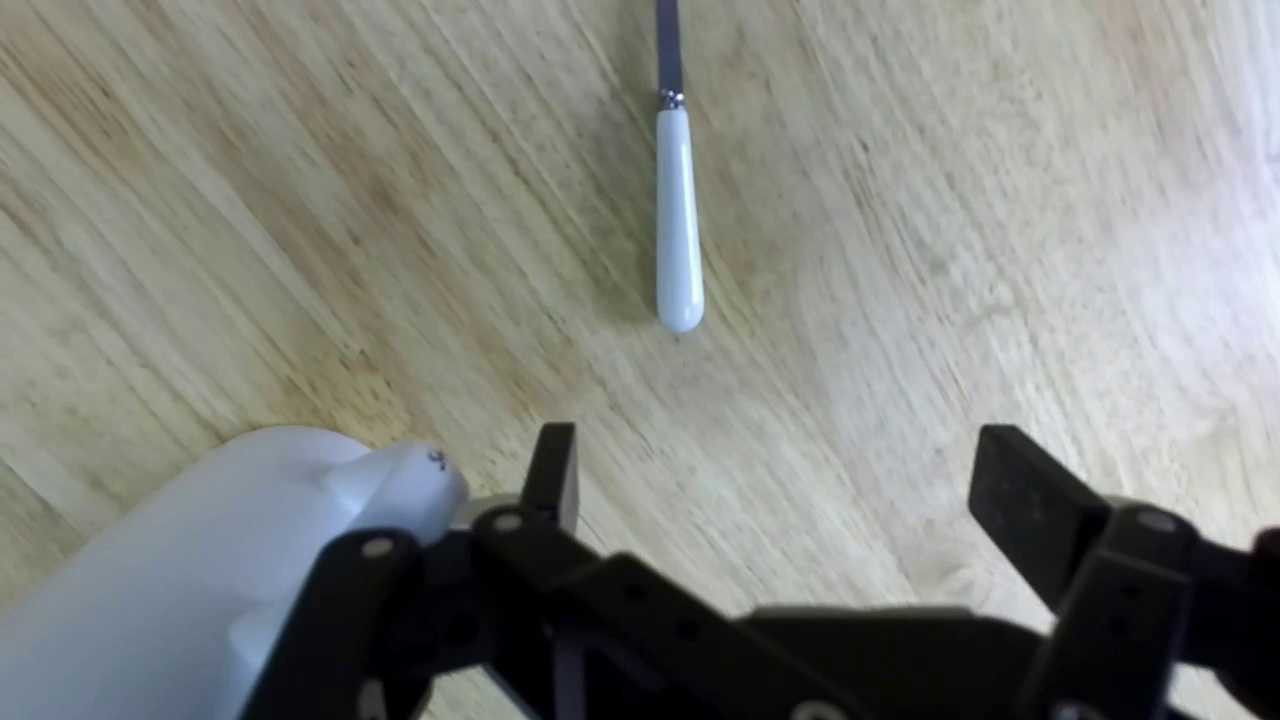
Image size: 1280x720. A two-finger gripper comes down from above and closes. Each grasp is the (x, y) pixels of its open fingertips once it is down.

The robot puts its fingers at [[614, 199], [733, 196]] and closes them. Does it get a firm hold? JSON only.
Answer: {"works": true}

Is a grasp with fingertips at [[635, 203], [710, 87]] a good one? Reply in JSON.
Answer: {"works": false, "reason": "slips"}

